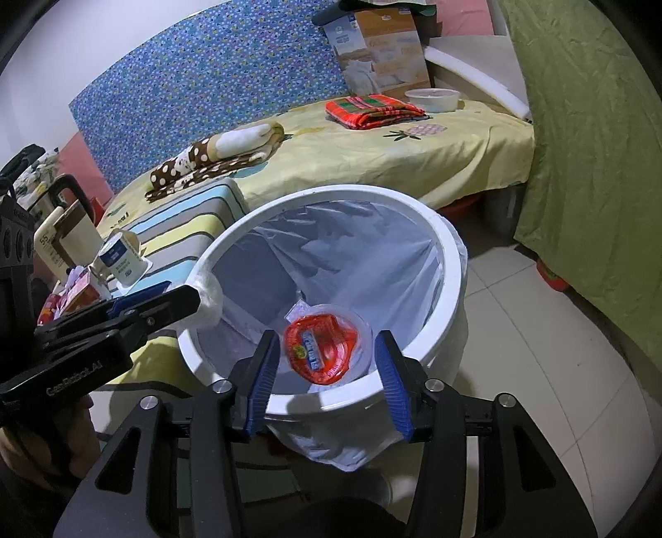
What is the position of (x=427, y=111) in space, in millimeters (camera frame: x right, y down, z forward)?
(391, -615, 759)

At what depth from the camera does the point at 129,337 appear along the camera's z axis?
0.09 meters

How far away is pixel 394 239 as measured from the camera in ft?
0.81

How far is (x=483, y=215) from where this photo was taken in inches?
32.67

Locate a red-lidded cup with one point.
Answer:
(327, 350)

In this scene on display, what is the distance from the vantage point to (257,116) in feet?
3.92

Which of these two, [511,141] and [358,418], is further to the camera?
[511,141]

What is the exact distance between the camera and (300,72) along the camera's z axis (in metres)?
1.06

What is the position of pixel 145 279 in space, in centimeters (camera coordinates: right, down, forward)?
(-22.2, 0.6, 26.1)

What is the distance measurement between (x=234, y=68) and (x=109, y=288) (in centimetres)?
133.1

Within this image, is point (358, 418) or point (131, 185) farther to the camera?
point (131, 185)

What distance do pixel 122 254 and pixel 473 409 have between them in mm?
359

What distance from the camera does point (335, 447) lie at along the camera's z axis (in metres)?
0.16

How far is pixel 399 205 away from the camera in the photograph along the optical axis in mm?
230

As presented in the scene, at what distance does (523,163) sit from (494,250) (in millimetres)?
363

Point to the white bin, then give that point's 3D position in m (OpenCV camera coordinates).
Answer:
(449,264), at (0.086, -0.007, 0.159)

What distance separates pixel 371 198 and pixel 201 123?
1.39 m

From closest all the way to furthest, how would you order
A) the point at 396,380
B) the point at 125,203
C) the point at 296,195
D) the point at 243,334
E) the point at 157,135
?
the point at 396,380
the point at 243,334
the point at 296,195
the point at 125,203
the point at 157,135

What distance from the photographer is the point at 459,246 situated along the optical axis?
0.17 meters
